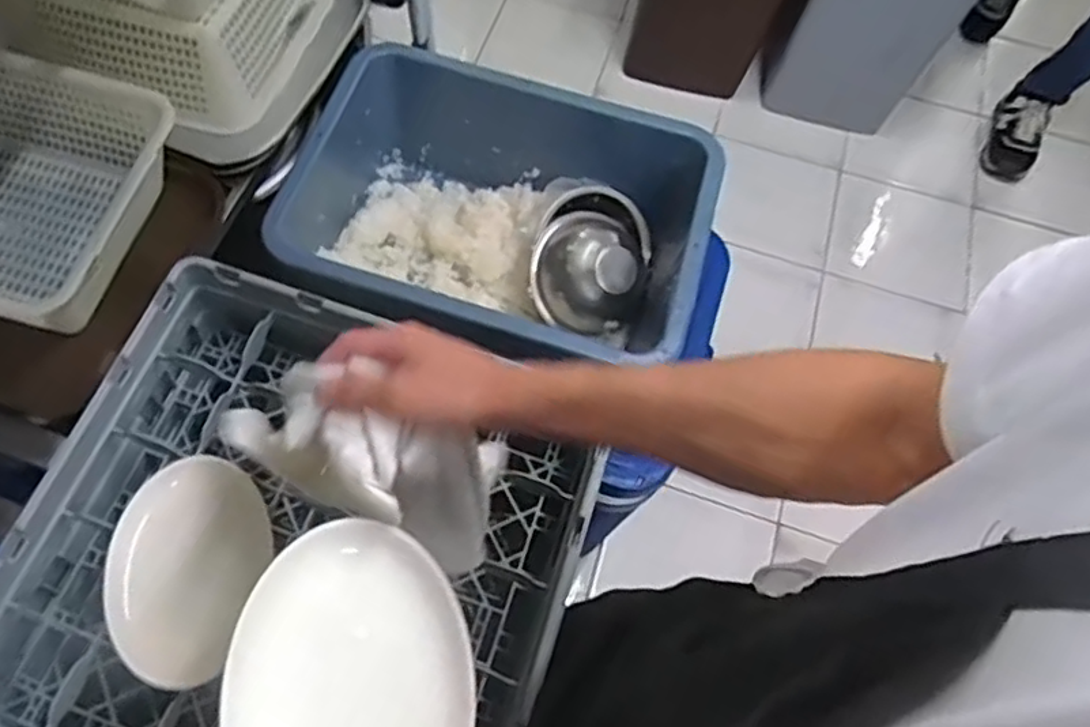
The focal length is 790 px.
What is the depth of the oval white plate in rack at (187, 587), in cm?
71.5
